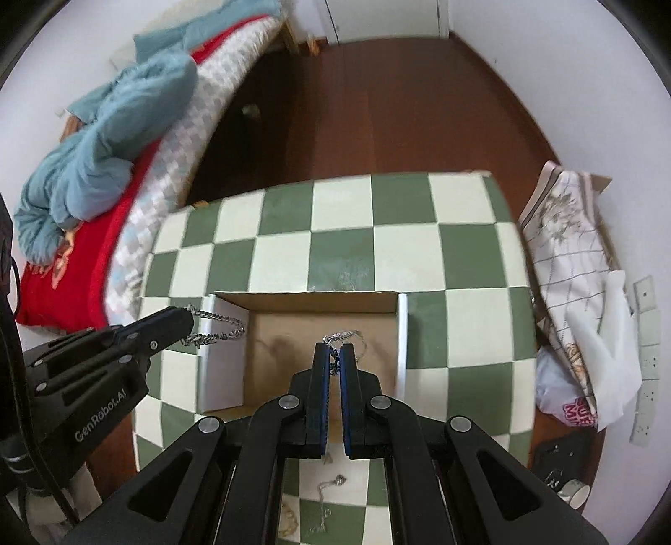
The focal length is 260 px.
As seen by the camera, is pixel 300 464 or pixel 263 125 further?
pixel 263 125

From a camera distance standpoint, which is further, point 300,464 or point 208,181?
point 208,181

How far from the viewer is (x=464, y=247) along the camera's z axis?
26.2cm

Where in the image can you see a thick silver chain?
(210, 338)

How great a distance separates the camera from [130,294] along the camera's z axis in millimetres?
373

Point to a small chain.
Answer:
[339, 480]

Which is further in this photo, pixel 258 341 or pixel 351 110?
pixel 351 110

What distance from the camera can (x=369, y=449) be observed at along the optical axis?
2.46 inches

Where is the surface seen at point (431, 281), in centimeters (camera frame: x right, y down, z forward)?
(10.3, -0.4, 26.1)

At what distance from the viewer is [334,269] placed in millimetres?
289

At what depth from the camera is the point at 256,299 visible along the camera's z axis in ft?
0.803

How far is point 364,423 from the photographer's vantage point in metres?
0.069

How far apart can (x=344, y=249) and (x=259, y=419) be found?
0.244 m

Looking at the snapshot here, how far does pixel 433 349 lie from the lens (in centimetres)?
24.0

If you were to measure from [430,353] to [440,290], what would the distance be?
2.59 inches

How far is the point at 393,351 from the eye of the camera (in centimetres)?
24.8

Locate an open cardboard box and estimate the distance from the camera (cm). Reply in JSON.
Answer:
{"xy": [222, 365], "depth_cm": 23.9}

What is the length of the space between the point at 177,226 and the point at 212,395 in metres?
0.306

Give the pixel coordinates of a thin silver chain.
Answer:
(344,336)

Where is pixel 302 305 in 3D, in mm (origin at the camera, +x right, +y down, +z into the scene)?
(-31, 21, 254)

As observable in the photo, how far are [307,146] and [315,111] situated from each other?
271 mm
